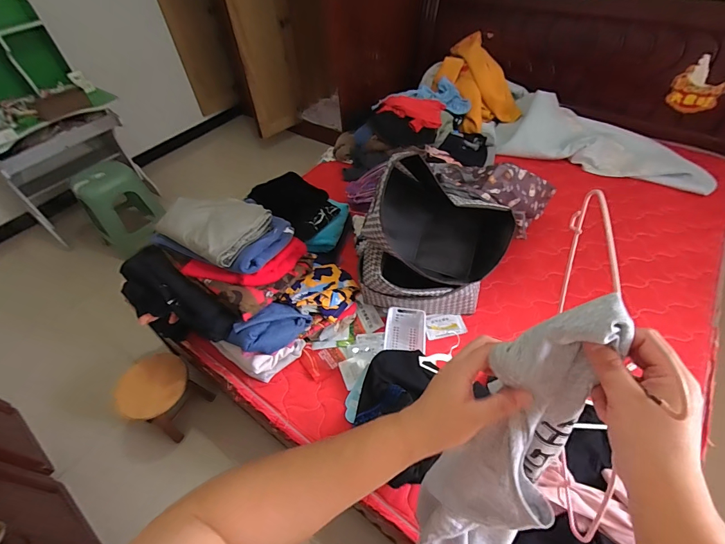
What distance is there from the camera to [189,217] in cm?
113.5

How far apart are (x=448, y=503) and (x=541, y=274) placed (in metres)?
1.038

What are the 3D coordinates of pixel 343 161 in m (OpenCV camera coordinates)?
(-0.097, -0.563, 1.851)

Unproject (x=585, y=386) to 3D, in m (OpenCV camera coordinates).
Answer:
(0.193, 0.099, 0.314)

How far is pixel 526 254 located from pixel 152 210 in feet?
6.621

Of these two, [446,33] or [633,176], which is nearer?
[633,176]

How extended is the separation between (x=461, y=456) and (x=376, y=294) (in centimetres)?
73.8

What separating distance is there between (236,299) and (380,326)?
0.489 metres

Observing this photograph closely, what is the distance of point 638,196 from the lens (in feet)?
5.117

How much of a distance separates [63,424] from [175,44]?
2211 mm

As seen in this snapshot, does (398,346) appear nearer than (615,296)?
No

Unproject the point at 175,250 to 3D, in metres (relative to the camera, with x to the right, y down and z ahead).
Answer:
(-0.592, -0.068, 1.144)

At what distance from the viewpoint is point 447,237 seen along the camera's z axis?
1.208m

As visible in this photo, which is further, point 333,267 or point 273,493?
point 333,267

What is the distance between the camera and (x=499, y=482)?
17.12 inches

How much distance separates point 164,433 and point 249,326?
0.763m

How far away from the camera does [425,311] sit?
119.2cm

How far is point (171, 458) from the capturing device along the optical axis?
1.442 m

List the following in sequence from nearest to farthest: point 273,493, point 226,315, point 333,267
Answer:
point 273,493 < point 226,315 < point 333,267

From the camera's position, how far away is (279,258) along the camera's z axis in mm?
1154

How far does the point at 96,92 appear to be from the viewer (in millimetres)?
1762

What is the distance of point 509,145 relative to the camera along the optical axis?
1.790 meters

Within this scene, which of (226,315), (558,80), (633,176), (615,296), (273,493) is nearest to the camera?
(615,296)
